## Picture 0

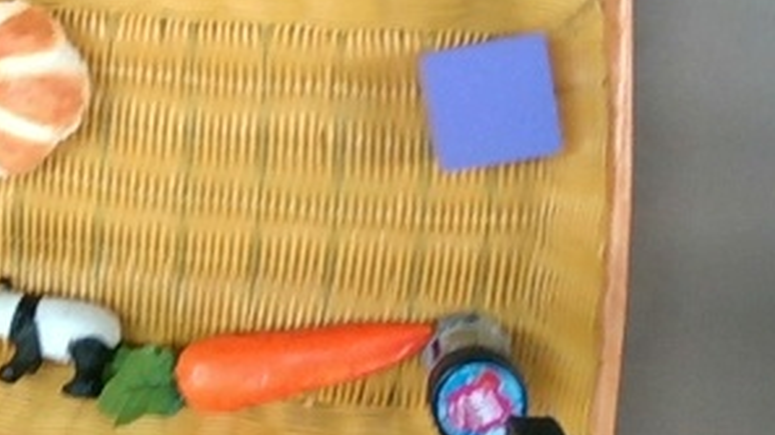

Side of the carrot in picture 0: left.
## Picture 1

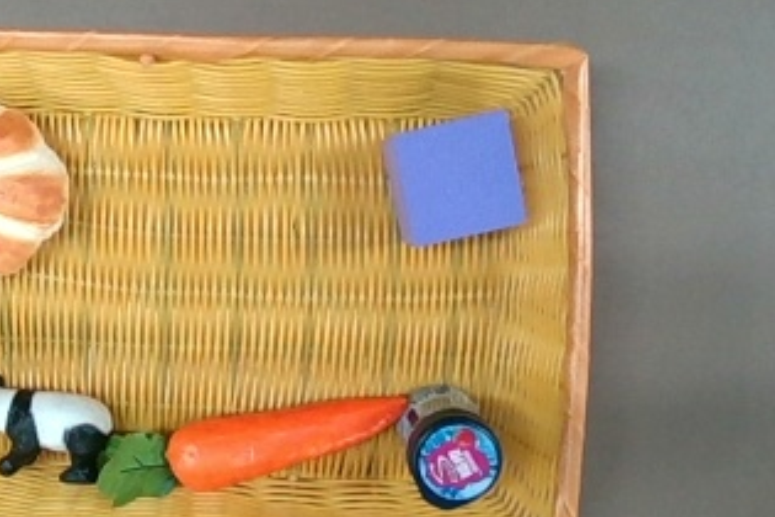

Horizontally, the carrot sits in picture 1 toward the left.
